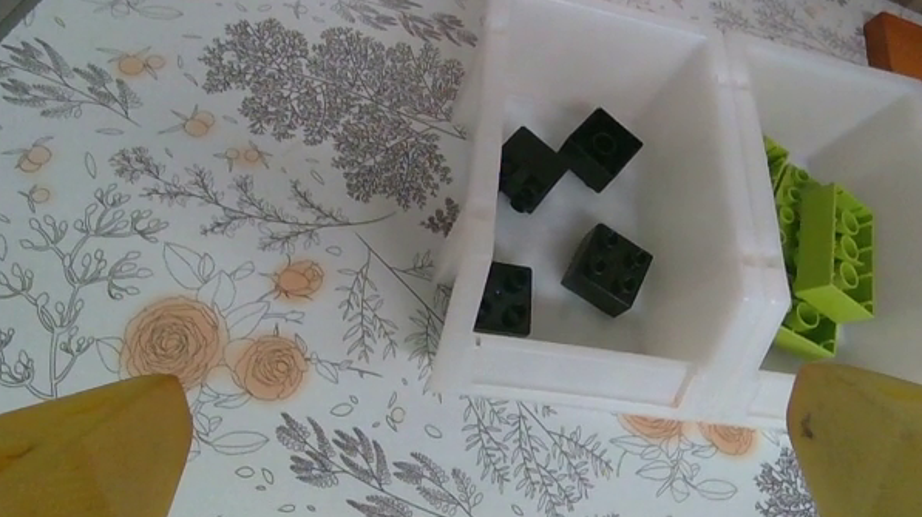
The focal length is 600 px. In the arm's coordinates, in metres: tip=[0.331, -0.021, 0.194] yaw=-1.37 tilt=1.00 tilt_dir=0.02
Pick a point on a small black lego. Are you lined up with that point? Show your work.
Small black lego: pixel (504, 314)
Where the gripper would land if lowered vertically: (368, 479)
Error right in the picture ~ 0.052 m
Error up in the picture ~ 0.065 m
Picture right, in the arm's axes = (cos(yaw), sin(yaw)) = (cos(-1.37), sin(-1.37)) = (0.199, -0.980)
Picture up, in the arm's axes = (-sin(yaw), cos(yaw)) = (0.980, 0.199)
Move = error right * picture right + error up * picture up = 0.052 * (0.199, -0.980) + 0.065 * (0.980, 0.199) = (0.074, -0.038) m
Goal = tip + move = (0.331, -0.021) + (0.074, -0.038) = (0.405, -0.059) m
Distance to move = sqrt(0.074**2 + (-0.038)**2) = 0.083 m
Lined up (within 0.02 m)? 0.083 >= 0.02, so no
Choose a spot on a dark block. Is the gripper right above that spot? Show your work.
Dark block: pixel (606, 272)
Where the gripper would land if lowered vertically: (368, 479)
Error right in the picture ~ 0.104 m
Error up in the picture ~ 0.088 m
Picture right, in the arm's axes = (cos(yaw), sin(yaw)) = (cos(-1.37), sin(-1.37)) = (0.199, -0.980)
Picture up, in the arm's axes = (-sin(yaw), cos(yaw)) = (0.980, 0.199)
Move = error right * picture right + error up * picture up = 0.104 * (0.199, -0.980) + 0.088 * (0.980, 0.199) = (0.107, -0.084) m
Goal = tip + move = (0.331, -0.021) + (0.107, -0.084) = (0.438, -0.105) m
Distance to move = sqrt(0.107**2 + (-0.084)**2) = 0.136 m
Lined up (within 0.02 m)? 0.136 >= 0.02, so no
